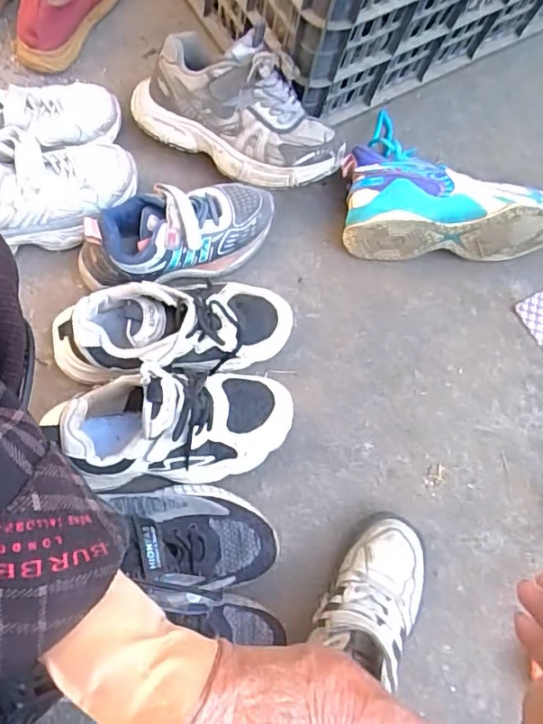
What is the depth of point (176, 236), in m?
0.584
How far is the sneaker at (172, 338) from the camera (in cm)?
59.2
